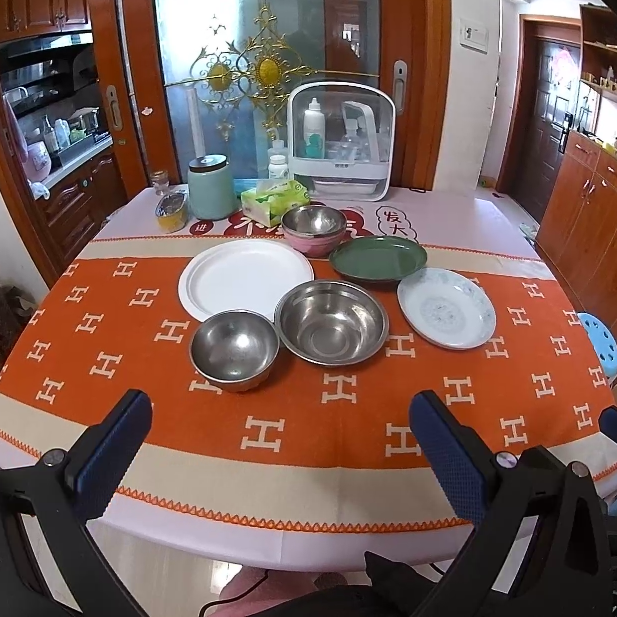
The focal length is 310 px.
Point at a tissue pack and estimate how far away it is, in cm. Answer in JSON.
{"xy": [275, 201], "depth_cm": 63.3}
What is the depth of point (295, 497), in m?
0.29
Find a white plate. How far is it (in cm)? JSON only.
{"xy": [247, 276], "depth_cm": 54.3}
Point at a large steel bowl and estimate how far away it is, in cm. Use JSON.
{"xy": [332, 322], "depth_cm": 45.5}
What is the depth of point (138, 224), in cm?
71.1
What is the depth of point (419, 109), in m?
0.65
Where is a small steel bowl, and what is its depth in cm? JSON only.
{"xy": [235, 349], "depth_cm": 39.7}
